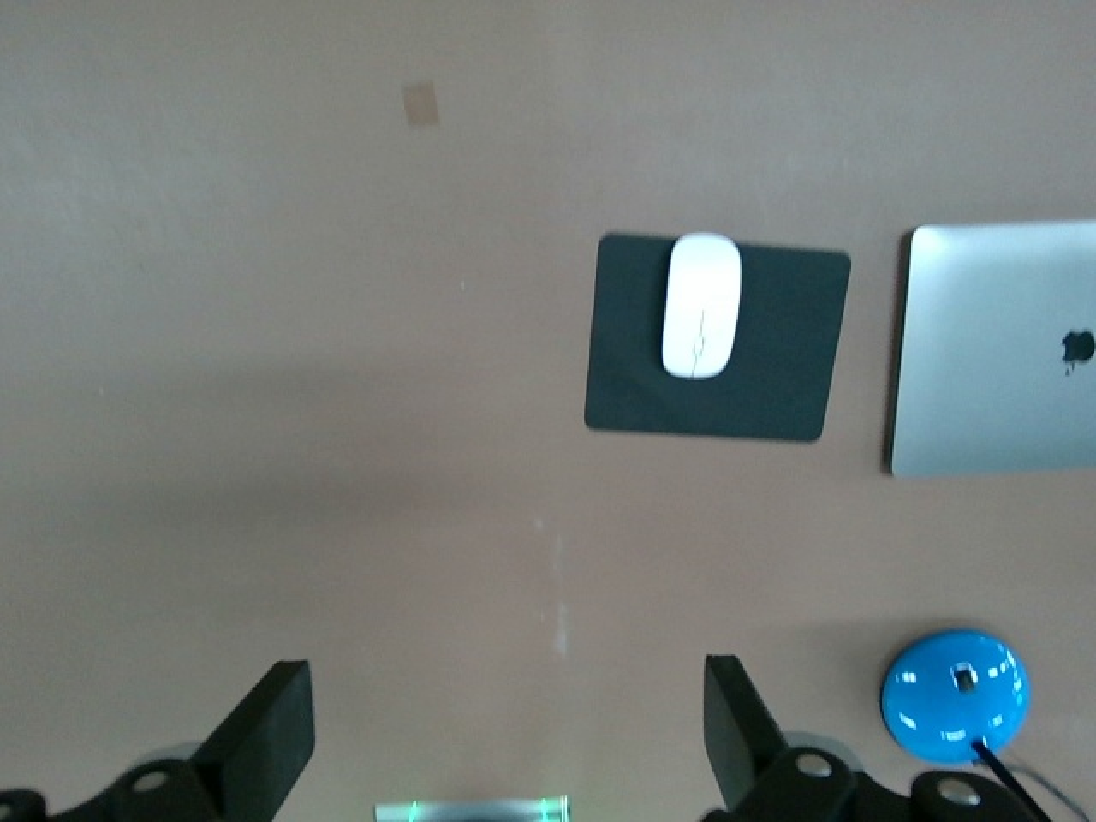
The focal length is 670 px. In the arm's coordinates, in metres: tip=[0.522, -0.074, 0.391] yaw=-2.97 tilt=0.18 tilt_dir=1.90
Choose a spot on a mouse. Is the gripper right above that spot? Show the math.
Mouse: at (706, 261)
Spot straight below the gripper: (525, 367)
Gap right in the picture ≈ 0.143 m
Gap up in the picture ≈ 0.083 m
Picture right, in the arm's axes = (cos(yaw), sin(yaw)) = (cos(-2.97), sin(-2.97)) = (-0.985, -0.171)
Picture up, in the arm's axes = (-sin(yaw), cos(yaw)) = (0.171, -0.985)
Move = gap right × picture right + gap up × picture up = 0.143 × (-0.985, -0.171) + 0.083 × (0.171, -0.985) = (-0.127, -0.106) m
Target = tip + move = (0.522, -0.074) + (-0.127, -0.106) = (0.395, -0.180) m
Length of the move = √((-0.127)² + (-0.106)²) = 0.165 m
Lined up (within 0.02 m)? 0.165 ≥ 0.02, so no
